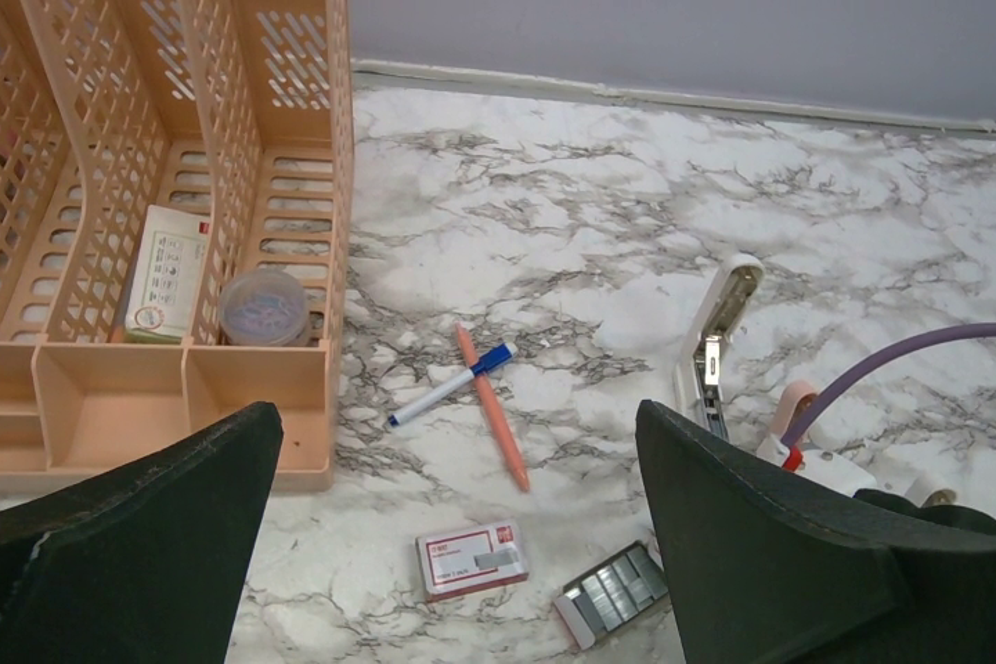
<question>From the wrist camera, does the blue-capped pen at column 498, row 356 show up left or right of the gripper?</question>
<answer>Right</answer>
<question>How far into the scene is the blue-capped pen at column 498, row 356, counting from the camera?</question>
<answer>454 mm</answer>
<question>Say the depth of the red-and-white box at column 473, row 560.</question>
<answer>386 mm</answer>
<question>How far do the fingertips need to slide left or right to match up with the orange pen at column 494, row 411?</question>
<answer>Right 15 mm</answer>
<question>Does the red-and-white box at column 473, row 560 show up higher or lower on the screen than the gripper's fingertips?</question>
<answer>Lower</answer>
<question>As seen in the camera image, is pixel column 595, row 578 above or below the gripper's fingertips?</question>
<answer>Below</answer>
